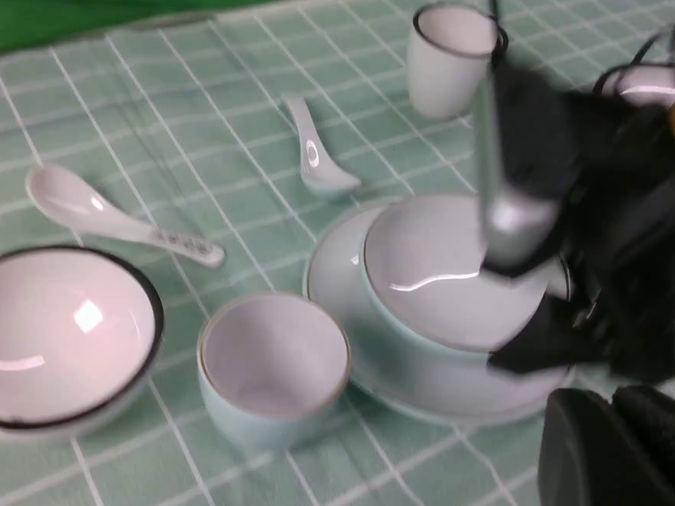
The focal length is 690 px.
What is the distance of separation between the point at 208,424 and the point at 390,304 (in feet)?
0.409

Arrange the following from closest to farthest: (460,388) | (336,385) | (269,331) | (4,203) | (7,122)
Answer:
(336,385), (269,331), (460,388), (4,203), (7,122)

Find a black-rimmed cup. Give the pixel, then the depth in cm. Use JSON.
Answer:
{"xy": [451, 57], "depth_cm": 53.0}

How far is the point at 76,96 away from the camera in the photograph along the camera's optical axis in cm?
54.4

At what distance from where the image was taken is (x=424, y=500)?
1.230 feet

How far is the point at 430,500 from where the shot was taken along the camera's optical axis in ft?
1.232

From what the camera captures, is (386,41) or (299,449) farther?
(386,41)

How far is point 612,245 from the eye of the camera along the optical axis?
0.952ft

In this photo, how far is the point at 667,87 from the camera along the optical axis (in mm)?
662

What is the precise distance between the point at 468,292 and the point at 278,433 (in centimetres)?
19.9

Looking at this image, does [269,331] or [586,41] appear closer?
[269,331]

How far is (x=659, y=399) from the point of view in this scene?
0.106 meters

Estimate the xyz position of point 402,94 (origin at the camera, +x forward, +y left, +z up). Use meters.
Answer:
(0.614, -0.057, 0.140)

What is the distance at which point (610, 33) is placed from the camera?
2.436 ft

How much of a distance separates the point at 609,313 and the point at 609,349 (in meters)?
0.022

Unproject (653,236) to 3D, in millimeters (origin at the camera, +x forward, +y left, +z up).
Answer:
(279, -126, 7)

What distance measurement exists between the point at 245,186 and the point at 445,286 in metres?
0.162

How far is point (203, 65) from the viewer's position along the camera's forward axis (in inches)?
23.45
